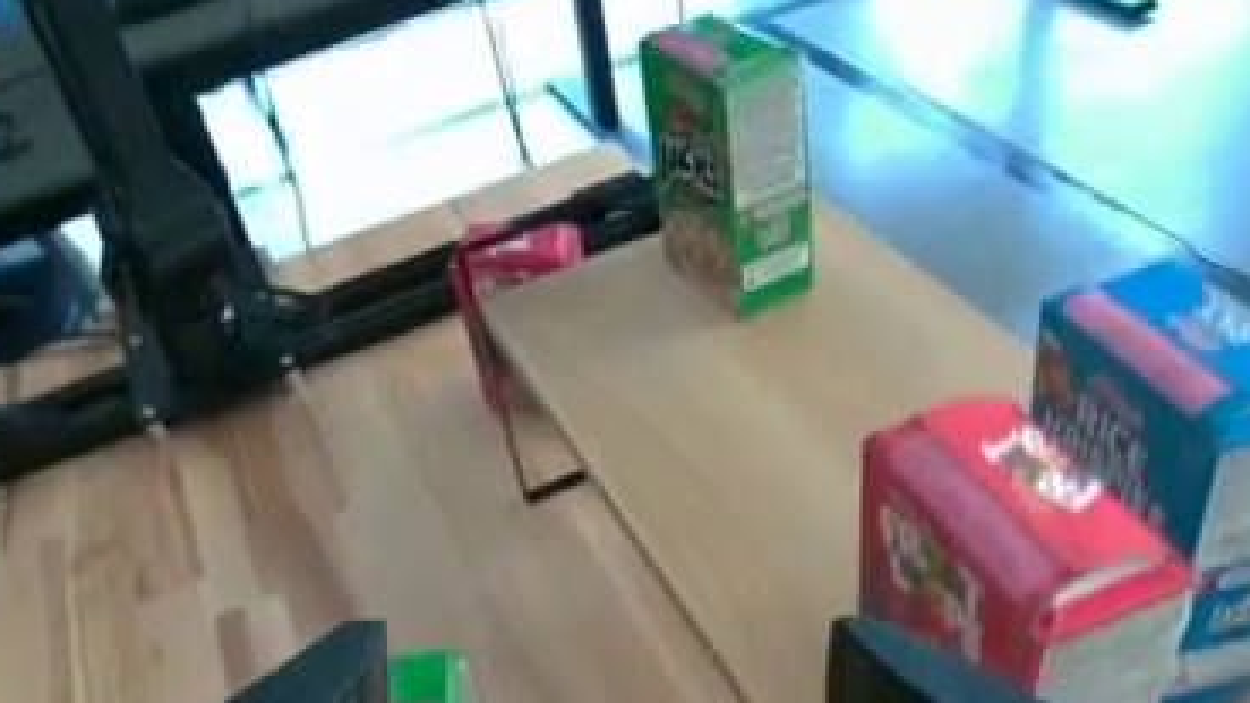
Q: Please estimate the real-world length of the green box @ 718,76, taking its longest visible dimension. (in m)
A: About 0.13 meters.
Q: From the camera's point of view, is the blue box @ 1193,405 or the green box @ 718,76 farther away?
A: The green box.
